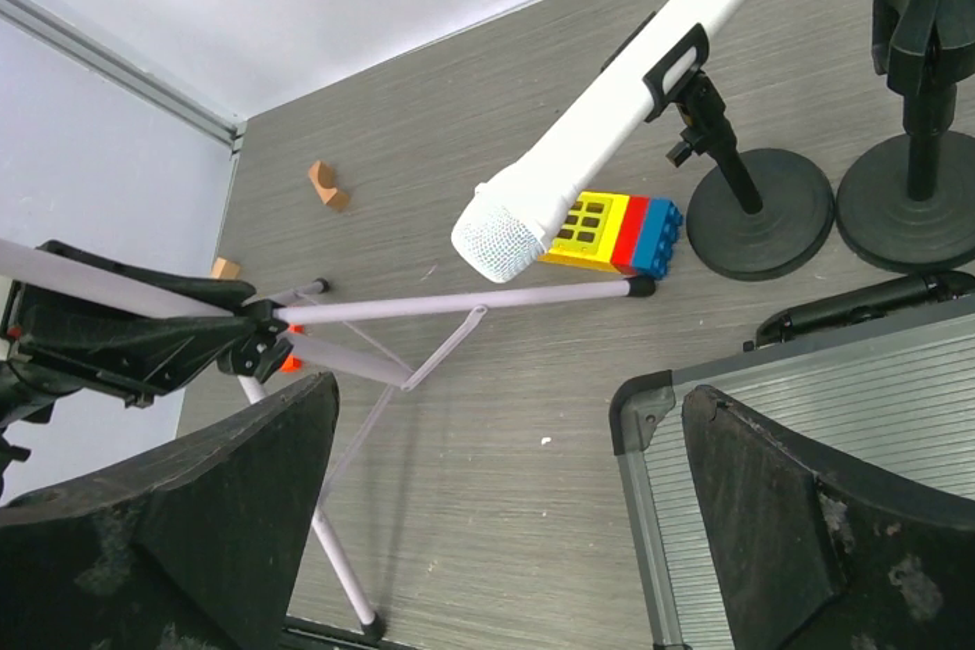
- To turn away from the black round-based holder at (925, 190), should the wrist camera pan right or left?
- Left.
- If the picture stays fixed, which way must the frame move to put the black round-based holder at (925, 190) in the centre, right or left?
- Right.
